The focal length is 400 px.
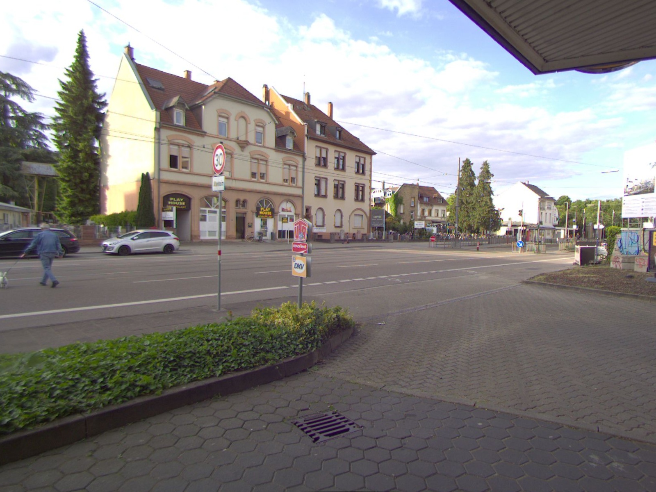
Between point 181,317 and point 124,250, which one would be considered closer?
point 181,317

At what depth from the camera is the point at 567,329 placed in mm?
6538

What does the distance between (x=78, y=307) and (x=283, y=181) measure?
115ft

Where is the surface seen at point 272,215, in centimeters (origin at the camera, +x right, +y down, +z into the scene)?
(-569, -309, 4243)

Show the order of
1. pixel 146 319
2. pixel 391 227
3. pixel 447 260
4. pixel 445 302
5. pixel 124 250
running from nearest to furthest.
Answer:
pixel 146 319 < pixel 445 302 < pixel 447 260 < pixel 124 250 < pixel 391 227

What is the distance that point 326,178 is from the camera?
1878 inches

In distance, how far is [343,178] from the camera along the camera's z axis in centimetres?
4981

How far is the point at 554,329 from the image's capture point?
6.63 m

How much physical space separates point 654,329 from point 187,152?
35.2 m

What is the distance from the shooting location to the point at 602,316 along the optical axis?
7394 mm

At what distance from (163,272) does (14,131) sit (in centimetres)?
7101

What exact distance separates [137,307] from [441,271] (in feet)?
40.4

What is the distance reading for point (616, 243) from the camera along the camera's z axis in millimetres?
20760

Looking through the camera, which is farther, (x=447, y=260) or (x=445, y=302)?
(x=447, y=260)

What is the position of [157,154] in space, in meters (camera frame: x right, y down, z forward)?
(-13.70, -7.09, 33.59)

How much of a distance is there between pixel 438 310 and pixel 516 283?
559 centimetres

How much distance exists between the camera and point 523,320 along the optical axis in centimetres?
741

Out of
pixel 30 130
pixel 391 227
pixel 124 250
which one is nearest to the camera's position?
pixel 124 250

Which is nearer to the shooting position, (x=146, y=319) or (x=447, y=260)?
(x=146, y=319)

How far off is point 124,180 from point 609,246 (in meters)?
37.7

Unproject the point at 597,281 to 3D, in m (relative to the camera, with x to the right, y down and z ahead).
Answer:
(7.86, 1.00, 11.31)

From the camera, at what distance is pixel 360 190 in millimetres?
52684

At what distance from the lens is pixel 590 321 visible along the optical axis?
7003 millimetres
